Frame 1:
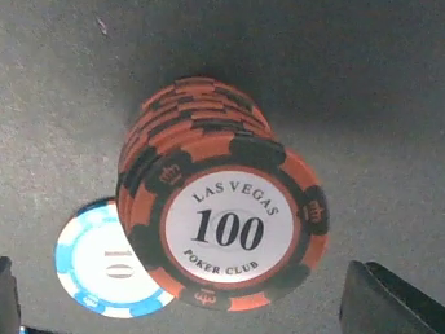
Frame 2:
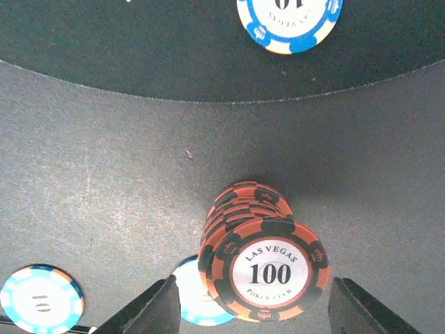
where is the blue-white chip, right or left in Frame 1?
Left.
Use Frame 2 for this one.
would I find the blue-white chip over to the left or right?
Right.
